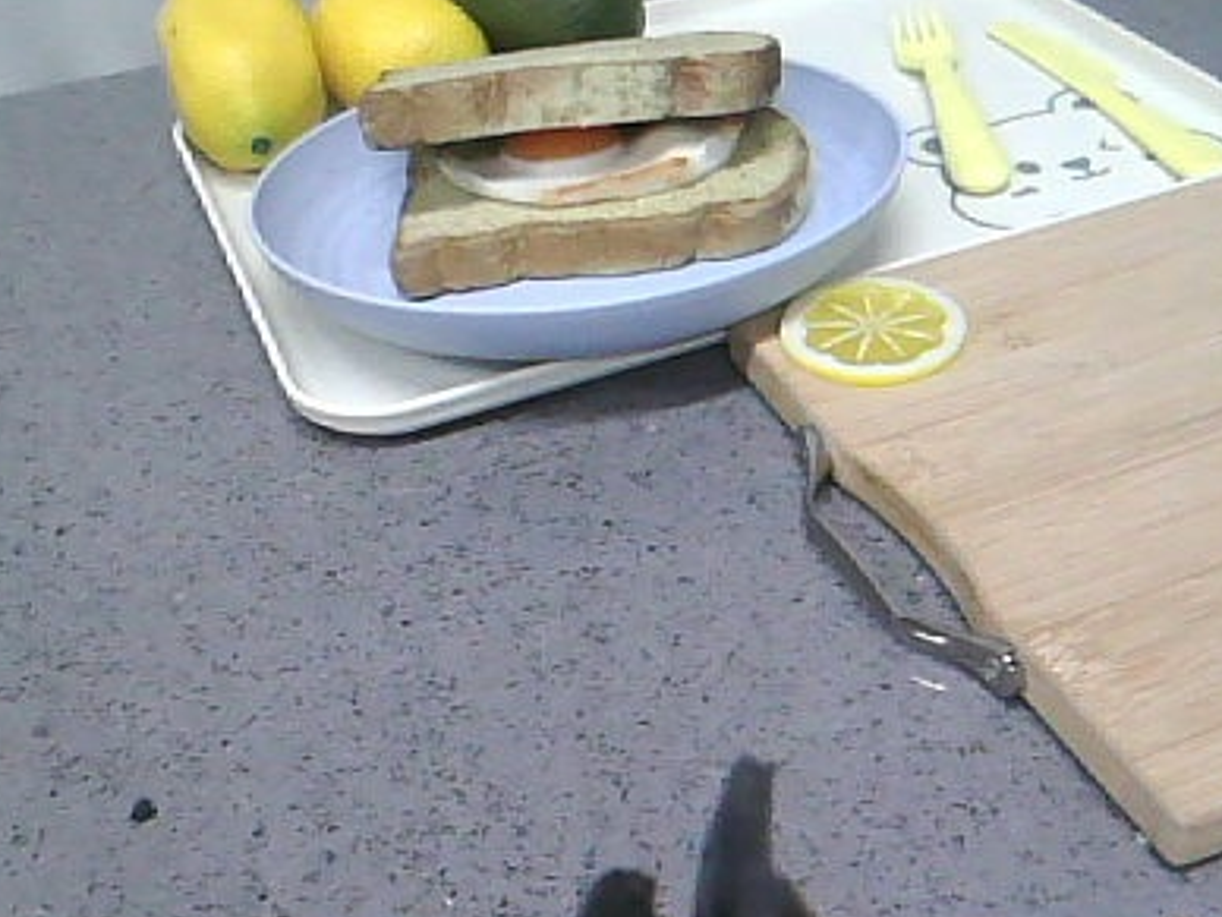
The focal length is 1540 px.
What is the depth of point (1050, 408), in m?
0.44
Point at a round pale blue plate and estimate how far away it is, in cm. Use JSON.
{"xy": [332, 190], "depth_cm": 56.1}
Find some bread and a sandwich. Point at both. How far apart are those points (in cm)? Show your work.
Bread: pixel (458, 244), depth ≈ 50.4 cm
Sandwich: pixel (590, 159), depth ≈ 51.9 cm
Offset across the image ≈ 5.3 cm
Depth offset = 51.9 − 50.4 = 1.5 cm
Distance = √(offset across the image² + depth offset²) = √(5.3² + 1.5²) = 5.5 cm
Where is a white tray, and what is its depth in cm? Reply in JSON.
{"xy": [344, 379], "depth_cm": 50.3}
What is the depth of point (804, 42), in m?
0.69
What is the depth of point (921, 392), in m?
0.46
